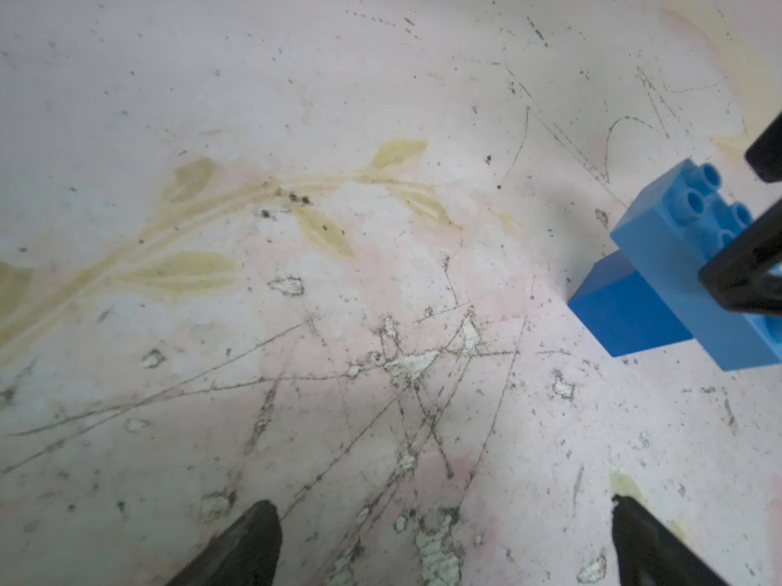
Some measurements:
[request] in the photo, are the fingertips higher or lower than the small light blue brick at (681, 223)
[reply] Lower
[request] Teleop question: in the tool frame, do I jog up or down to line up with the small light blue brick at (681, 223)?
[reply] Up
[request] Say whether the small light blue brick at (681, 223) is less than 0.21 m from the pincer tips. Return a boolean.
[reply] True
